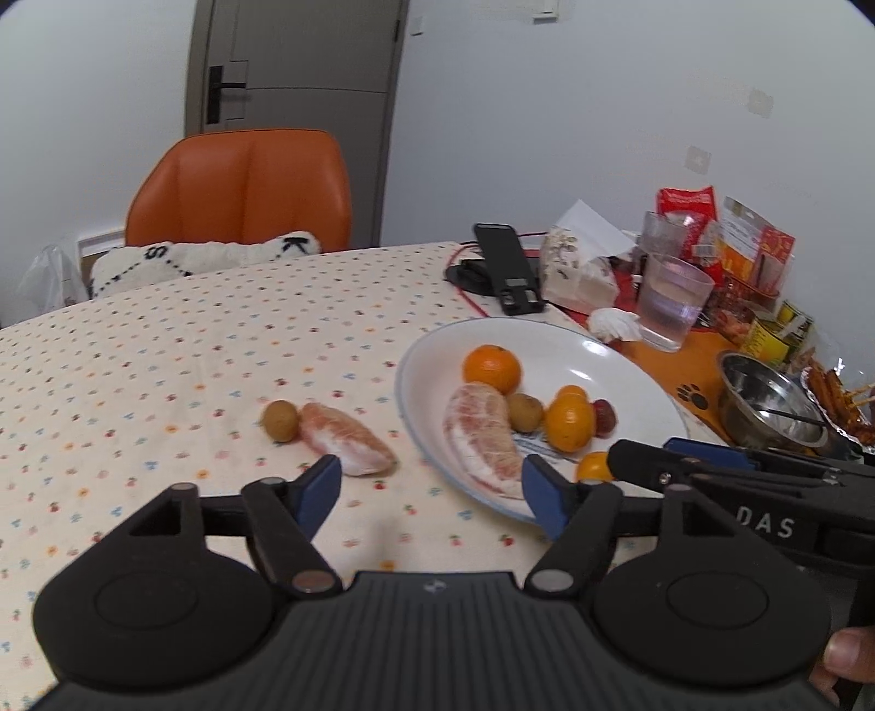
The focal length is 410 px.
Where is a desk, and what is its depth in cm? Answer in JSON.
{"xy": [164, 350], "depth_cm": 30.2}
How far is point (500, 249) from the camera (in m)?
0.46
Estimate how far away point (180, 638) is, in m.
0.04
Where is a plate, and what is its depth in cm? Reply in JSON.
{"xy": [591, 350], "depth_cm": 32.7}
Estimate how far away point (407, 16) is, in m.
1.27
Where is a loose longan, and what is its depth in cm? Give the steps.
Position in the image: (282, 420)
Opposite edges: (269, 403), (294, 440)
Apparent span = √((294 − 269)² + (440 − 403)²) = 45 px
Real span ≈ 2.8 cm
Distance = focal length × real span ÷ apparent span = 410 × 2.8 ÷ 45 = 25.5 cm
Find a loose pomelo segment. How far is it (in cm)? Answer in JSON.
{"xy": [348, 438], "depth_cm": 22.9}
